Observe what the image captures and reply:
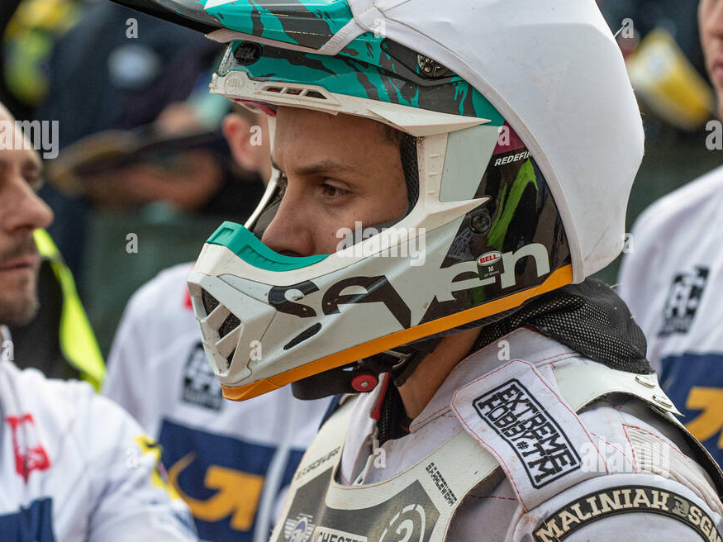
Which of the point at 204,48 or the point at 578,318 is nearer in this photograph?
the point at 578,318

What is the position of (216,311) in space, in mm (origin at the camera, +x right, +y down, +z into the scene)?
(-246, 69, 2129)

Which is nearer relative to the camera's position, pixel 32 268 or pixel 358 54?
pixel 358 54

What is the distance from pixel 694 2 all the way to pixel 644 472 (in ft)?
15.5

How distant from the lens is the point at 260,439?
4.19 m

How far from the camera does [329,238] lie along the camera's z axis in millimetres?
2103

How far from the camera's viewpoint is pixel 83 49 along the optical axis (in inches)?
259

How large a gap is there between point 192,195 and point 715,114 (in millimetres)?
2530

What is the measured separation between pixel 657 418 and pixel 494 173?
495 millimetres

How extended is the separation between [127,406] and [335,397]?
201cm

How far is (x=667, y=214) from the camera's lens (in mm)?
4174

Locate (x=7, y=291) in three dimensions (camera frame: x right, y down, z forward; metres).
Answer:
(-0.92, 0.05, 3.27)

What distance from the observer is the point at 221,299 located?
2089mm

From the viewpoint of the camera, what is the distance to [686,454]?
2.10 meters

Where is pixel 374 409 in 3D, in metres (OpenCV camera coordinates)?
(0.03, 0.26, 2.38)

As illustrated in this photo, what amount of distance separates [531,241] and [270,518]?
7.27 ft

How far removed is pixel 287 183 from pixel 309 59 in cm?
26

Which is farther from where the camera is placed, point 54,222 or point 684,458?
point 54,222

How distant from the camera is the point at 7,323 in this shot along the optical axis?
10.8 feet

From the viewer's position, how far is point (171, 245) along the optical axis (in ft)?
19.7

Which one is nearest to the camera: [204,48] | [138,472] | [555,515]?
[555,515]

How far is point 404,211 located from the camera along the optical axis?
208 cm

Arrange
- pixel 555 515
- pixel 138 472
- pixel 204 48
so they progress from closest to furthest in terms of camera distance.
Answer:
pixel 555 515
pixel 138 472
pixel 204 48
